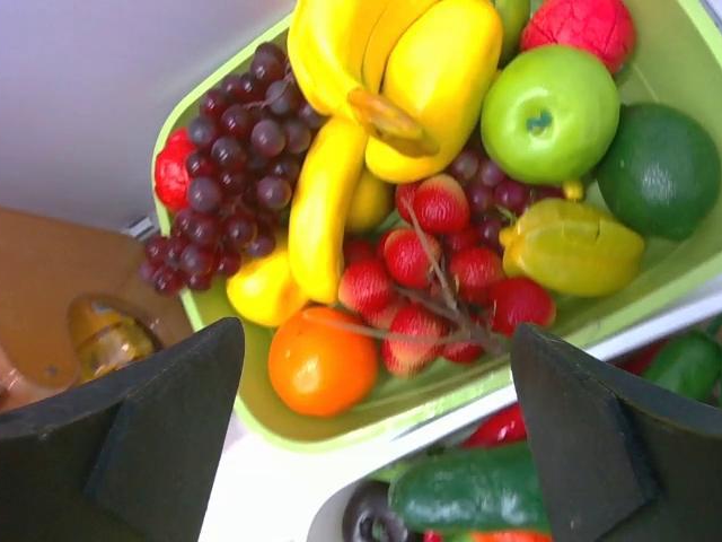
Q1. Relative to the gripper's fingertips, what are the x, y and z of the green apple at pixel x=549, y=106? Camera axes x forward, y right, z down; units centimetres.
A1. [11.0, 9.0, -10.5]

